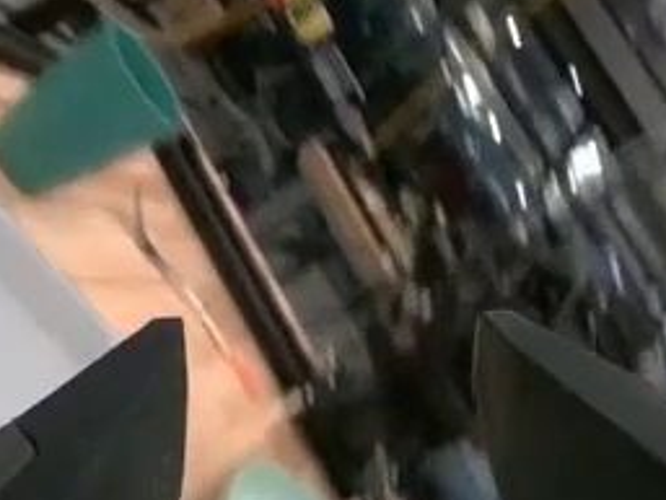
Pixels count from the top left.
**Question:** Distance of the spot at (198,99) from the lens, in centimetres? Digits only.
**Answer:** 533.3

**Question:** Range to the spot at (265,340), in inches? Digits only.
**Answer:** 31.4

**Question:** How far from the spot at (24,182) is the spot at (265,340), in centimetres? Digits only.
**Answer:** 34.9

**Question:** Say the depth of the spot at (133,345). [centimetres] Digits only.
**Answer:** 9.4

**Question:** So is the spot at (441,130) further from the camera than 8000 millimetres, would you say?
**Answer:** No

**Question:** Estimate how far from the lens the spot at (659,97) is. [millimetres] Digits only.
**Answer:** 4957

